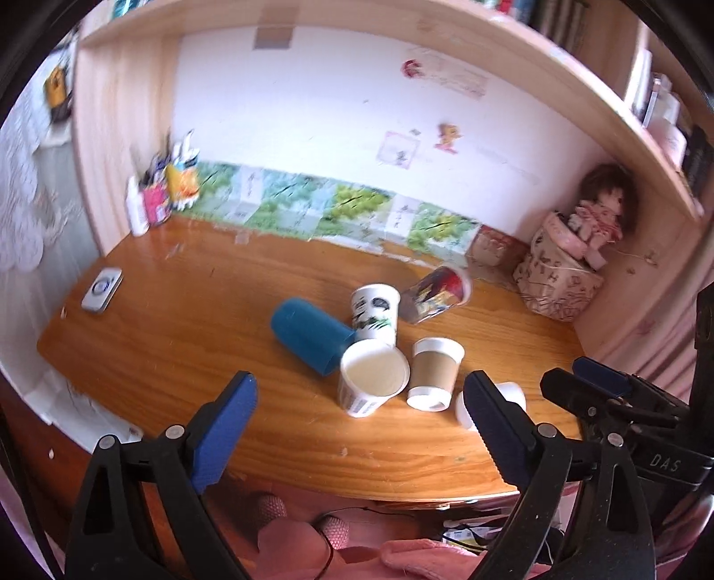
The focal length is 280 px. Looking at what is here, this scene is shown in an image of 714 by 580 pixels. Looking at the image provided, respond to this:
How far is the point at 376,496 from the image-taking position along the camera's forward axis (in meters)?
0.249

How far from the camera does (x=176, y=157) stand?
0.444m

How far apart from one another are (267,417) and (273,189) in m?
0.500

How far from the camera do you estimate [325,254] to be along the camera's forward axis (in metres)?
0.528

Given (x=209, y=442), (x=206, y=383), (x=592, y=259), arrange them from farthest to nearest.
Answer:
(x=592, y=259) > (x=206, y=383) > (x=209, y=442)

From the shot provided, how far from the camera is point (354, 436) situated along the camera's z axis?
299 mm

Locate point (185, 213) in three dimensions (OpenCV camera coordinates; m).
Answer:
(-0.405, -0.199, 0.533)

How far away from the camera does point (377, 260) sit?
55.3 cm

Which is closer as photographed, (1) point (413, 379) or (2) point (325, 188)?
(1) point (413, 379)

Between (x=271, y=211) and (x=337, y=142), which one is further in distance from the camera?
(x=271, y=211)

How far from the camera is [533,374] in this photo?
1.399 feet

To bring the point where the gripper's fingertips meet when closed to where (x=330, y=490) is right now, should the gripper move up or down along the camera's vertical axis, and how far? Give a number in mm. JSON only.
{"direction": "down", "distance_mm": 176}

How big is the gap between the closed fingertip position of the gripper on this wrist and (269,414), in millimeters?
220

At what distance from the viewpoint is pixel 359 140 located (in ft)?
1.618

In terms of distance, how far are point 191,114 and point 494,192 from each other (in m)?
0.726

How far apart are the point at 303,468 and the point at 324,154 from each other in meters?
0.558

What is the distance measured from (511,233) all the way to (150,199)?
33.05 inches

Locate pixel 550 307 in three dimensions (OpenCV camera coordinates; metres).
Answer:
(0.470, 0.024, 0.547)

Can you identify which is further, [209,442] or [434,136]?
[434,136]

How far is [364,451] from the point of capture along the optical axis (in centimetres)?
28.8

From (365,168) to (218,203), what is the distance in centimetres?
36.3

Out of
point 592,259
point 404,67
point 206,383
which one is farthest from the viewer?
point 592,259

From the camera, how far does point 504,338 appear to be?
476mm

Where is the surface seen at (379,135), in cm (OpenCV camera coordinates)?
(4.5, -32.6, 48.1)

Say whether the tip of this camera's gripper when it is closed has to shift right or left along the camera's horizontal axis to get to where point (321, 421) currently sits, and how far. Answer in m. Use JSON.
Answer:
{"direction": "left", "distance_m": 0.042}

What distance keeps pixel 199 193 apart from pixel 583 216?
37.07 inches

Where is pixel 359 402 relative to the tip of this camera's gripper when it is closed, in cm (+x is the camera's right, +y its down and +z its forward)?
(0.2, 7.5, 14.4)
